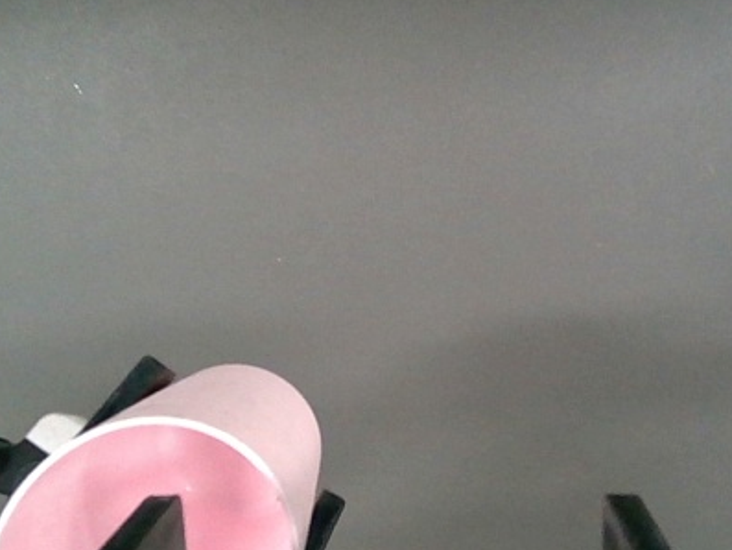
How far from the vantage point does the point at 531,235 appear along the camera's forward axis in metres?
0.438

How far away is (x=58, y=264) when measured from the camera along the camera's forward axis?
18.55 inches

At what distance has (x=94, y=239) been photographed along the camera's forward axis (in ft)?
1.527

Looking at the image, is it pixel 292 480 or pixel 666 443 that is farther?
pixel 666 443

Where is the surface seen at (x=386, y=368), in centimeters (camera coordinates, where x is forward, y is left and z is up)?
(46.4, -1.4, -6.0)

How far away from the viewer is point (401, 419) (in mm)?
469

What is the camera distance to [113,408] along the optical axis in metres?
0.214

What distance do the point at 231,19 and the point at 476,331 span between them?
0.795 feet

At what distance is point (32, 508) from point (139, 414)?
0.125 feet

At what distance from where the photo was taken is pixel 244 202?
0.452 meters

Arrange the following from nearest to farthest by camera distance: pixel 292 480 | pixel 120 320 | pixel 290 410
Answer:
pixel 292 480
pixel 290 410
pixel 120 320

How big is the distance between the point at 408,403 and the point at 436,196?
5.34 inches

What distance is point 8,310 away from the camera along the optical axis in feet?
1.575

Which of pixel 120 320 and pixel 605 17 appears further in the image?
pixel 120 320

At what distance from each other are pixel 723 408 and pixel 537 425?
12.2 cm

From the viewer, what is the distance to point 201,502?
0.238 metres

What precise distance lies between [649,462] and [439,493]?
14.1cm

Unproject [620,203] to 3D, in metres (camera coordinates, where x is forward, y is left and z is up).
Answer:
(0.429, -0.157, 0.044)

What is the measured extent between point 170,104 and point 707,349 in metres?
0.370

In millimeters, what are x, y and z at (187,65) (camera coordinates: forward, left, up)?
(439, 107, 126)

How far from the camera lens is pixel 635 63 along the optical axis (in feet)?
1.353

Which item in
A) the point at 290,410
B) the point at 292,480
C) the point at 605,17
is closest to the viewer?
the point at 292,480

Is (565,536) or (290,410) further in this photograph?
(565,536)
